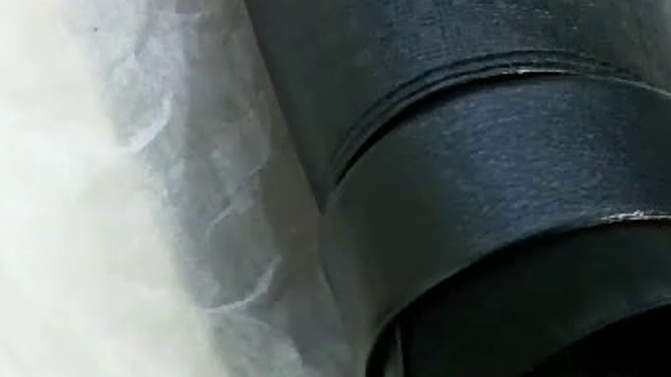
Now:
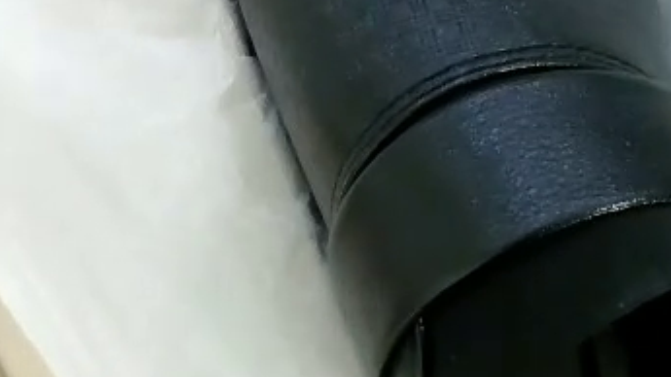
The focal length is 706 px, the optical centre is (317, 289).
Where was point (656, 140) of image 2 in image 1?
moved
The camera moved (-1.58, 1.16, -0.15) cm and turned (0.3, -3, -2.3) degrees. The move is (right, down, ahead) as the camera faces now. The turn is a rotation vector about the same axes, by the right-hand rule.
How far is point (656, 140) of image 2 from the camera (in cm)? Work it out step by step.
Match in image 1: it moved, so can't triangulate
Estimated depth ≈ 8.7 cm
